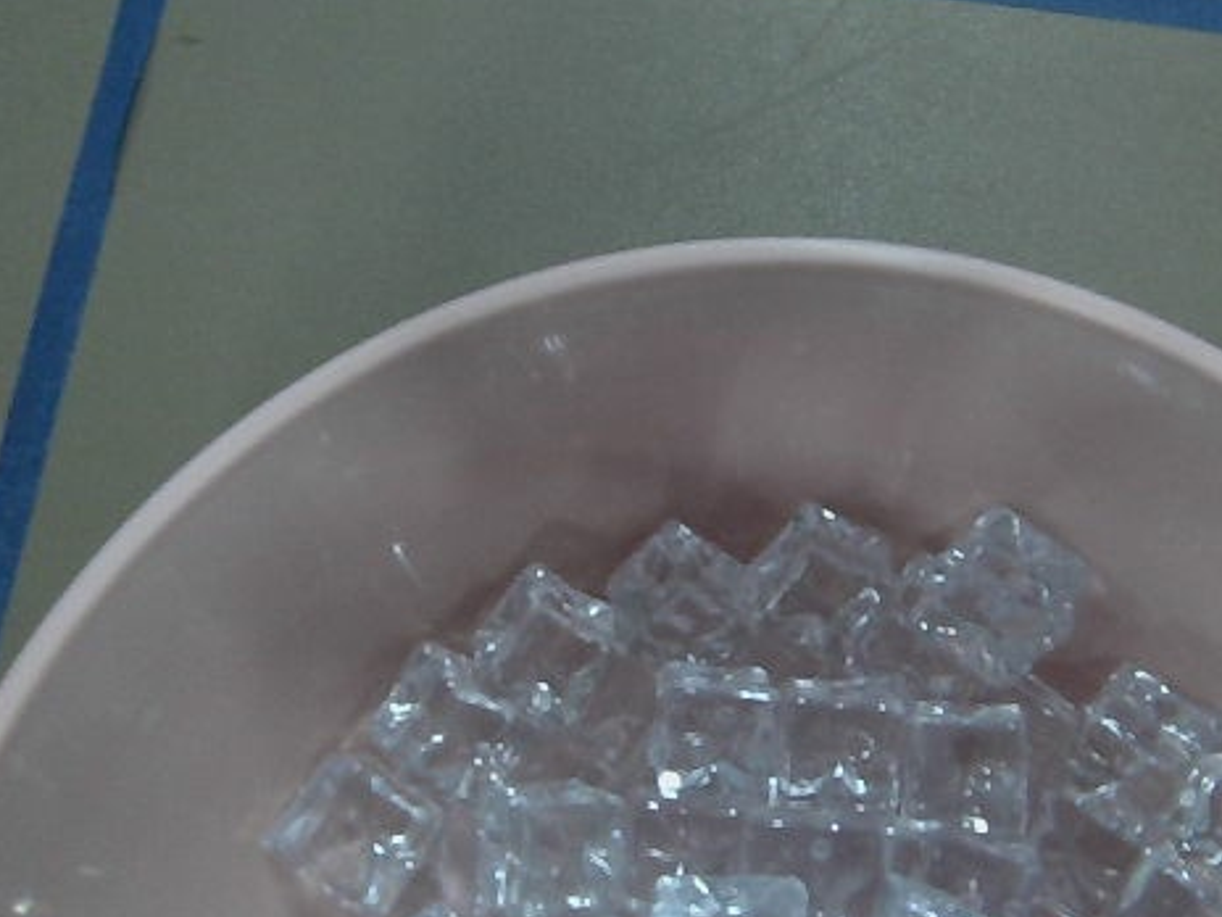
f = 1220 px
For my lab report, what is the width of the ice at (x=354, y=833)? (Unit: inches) approximately 0.9 in
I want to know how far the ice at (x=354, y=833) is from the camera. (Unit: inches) approximately 7.6 in
